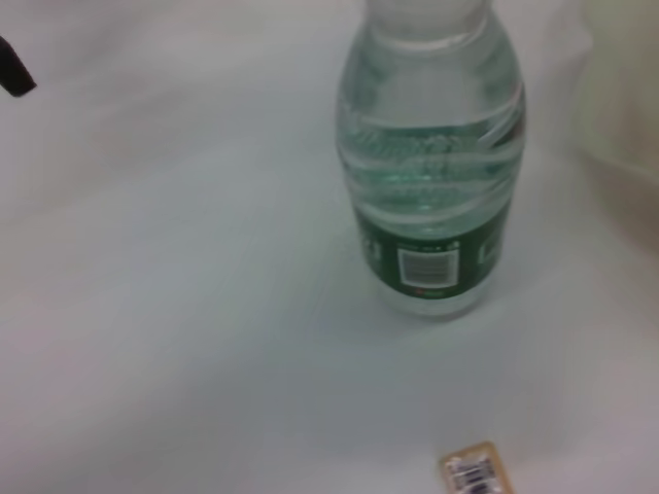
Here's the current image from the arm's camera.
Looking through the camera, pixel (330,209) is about 30.3 centimeters away.
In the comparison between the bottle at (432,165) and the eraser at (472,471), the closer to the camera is the bottle.
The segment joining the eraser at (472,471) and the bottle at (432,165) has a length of 12.1 centimeters.
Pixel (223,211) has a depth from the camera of 31.2 centimeters.
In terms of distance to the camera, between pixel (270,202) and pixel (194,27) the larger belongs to pixel (194,27).
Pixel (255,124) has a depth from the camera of 33.3 centimeters.
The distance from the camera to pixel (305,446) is 25.4 centimeters.
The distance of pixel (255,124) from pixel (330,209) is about 6.9 centimeters.
